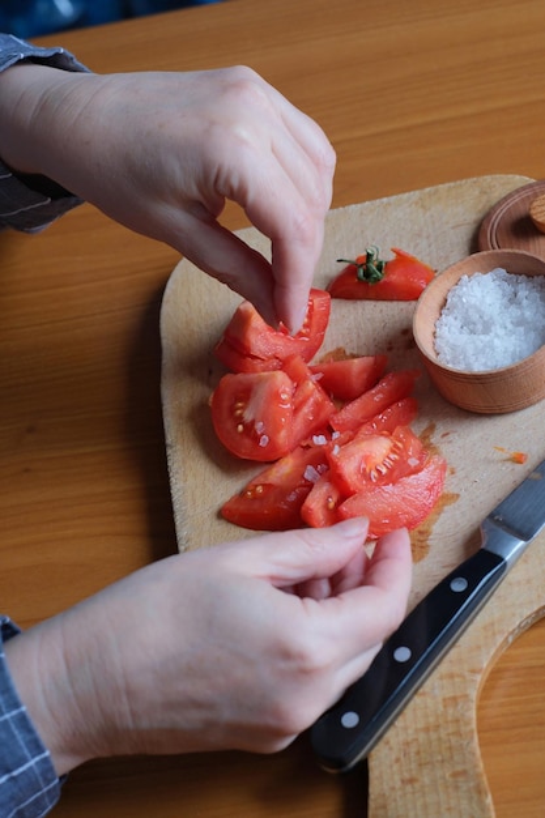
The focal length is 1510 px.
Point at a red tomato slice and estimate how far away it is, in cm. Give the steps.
Pixel: (269, 341)
Opposite edges: (216, 354), (328, 319)
Size in pixels = √((328 - 216)² + (354 - 319)²) = 117 px
Physical size ≈ 5.7 cm
Distance from the camera = focal length × physical size / size in pixels = 1510 × 5.7 / 117 = 73.6 cm
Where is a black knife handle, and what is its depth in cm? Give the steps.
Pixel: (405, 664)
Opposite edges: (322, 763), (494, 554)
Size in pixels = √((494 - 322)² + (763 - 554)²) = 271 px
Physical size ≈ 10.5 cm
Distance from the camera = focal length × physical size / size in pixels = 1510 × 10.5 / 271 = 58.5 cm
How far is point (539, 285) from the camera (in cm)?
68.8
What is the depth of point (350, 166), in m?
0.814
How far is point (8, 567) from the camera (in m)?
0.697
